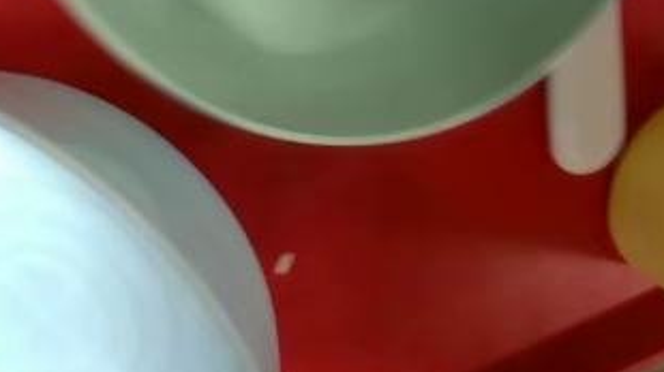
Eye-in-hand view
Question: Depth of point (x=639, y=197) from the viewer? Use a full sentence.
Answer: The distance between the lens and point (x=639, y=197) is 19.7 cm.

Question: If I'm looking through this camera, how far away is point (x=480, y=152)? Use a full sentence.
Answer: The scene depth at point (x=480, y=152) is 19.0 cm.

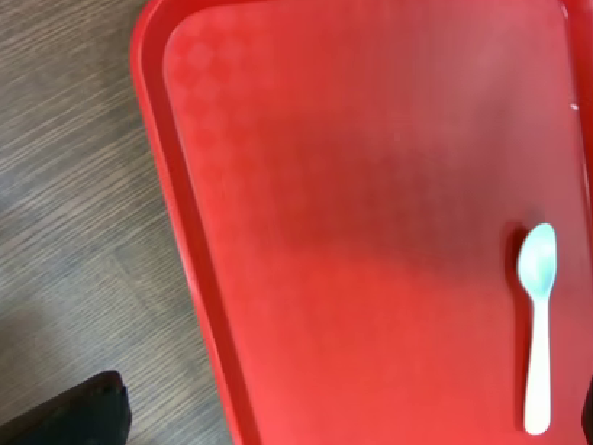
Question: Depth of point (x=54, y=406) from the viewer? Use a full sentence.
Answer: The distance between the lens and point (x=54, y=406) is 8.1 cm.

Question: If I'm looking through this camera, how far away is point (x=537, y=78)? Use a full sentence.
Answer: The scene depth at point (x=537, y=78) is 30.8 cm.

